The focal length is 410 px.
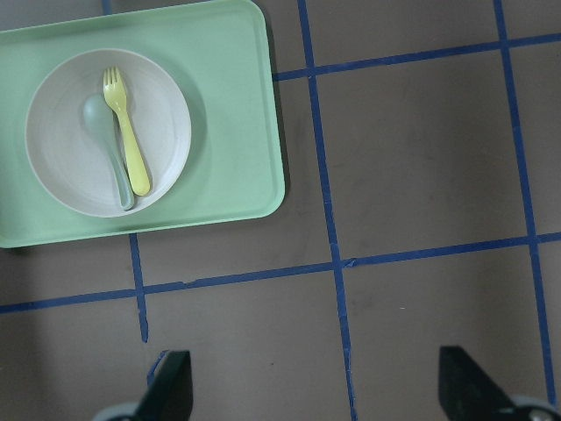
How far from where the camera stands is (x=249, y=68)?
500 mm

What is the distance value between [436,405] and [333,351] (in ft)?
0.465

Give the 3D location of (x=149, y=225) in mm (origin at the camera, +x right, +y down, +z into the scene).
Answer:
(-163, 17, 503)

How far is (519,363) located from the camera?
49.1cm

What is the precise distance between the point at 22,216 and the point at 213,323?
274 mm

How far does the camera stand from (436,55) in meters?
0.495

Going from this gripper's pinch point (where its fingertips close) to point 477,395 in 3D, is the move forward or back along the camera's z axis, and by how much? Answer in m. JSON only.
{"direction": "back", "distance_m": 0.044}

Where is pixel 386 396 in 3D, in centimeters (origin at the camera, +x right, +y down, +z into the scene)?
(12.7, 22.5, 49.5)

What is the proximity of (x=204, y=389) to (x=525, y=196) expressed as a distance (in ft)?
1.499

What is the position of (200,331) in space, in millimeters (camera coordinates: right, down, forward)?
(-100, 148, 501)

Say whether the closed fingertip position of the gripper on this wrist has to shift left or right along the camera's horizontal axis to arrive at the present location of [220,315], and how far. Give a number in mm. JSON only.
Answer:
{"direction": "left", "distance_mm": 87}

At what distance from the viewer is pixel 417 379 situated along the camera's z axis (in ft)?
1.621

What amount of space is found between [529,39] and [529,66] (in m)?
0.032

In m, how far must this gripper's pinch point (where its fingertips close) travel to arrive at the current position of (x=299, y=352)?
0.356

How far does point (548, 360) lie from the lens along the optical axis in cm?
49.1

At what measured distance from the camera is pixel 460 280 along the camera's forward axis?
0.493 m

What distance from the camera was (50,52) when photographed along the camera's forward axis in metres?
0.509

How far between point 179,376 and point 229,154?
0.392 m

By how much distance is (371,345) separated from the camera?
0.496 metres

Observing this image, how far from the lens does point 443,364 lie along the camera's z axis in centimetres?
14.1

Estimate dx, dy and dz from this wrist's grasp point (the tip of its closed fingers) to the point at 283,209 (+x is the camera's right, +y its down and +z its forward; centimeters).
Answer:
(-1.0, -6.1, 33.9)

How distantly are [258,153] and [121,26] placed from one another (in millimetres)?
233
